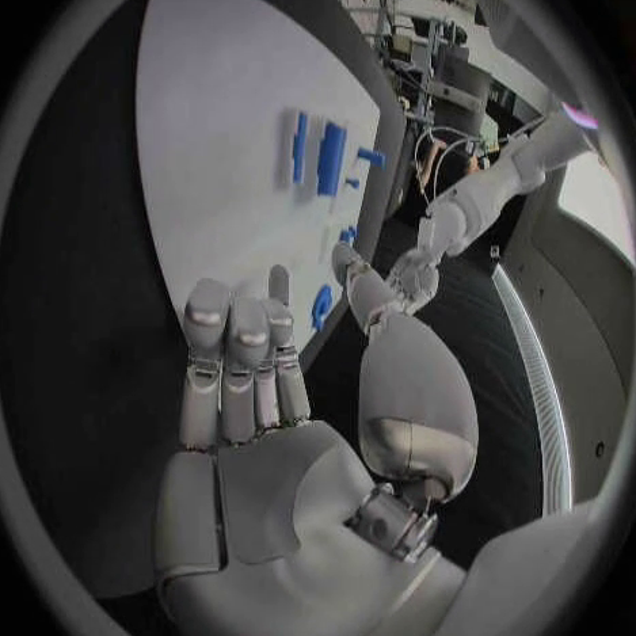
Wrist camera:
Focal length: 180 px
**Question:** I'd like to know which is nearer the camera: the spot at <461, 308> or the spot at <239, 285>.
**Answer:** The spot at <239, 285>.

**Question:** What is the distance between the camera and the spot at <174, 427>? Answer in cm. Round it. Write numbers in words.
**Answer:** Fourteen centimetres.

**Question:** Which is more close to camera, the spot at <217, 265> or the spot at <261, 289>?
**Answer:** The spot at <217, 265>.

**Question:** How far is the spot at <463, 308> from where the picture was taken? Answer in cm. Round it. Write numbers in words.
**Answer:** One hundred forty-nine centimetres.

**Question:** What's the depth to the spot at <332, 162>? Answer in cm. Round it. Write numbers in words.
**Answer:** Fifteen centimetres.

